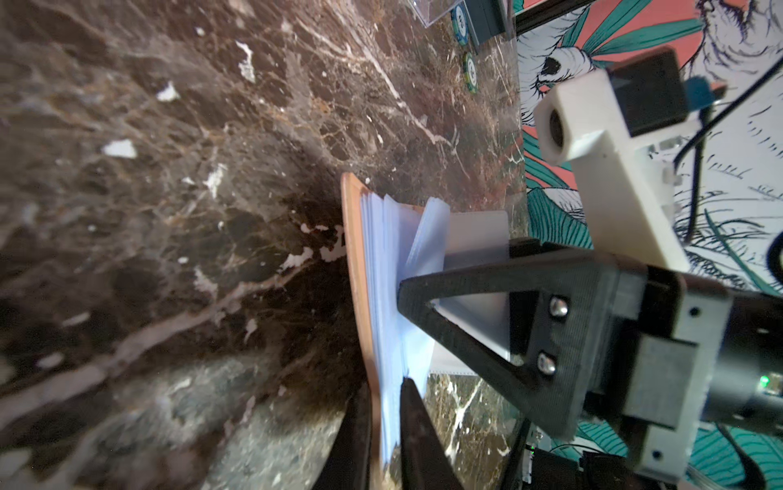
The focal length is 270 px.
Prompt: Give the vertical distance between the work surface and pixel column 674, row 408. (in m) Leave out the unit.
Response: 0.114

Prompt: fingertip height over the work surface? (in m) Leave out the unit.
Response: 0.035

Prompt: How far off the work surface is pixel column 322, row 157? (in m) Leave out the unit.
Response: 0.000

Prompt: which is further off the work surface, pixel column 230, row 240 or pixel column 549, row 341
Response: pixel column 549, row 341

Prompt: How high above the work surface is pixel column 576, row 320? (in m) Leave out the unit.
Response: 0.090

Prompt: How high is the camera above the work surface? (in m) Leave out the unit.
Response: 0.095

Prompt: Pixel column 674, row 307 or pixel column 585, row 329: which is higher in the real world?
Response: pixel column 674, row 307

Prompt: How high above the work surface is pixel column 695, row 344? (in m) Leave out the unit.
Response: 0.120

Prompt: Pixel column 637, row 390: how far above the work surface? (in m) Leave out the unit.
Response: 0.106

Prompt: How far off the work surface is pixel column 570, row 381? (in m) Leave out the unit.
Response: 0.087

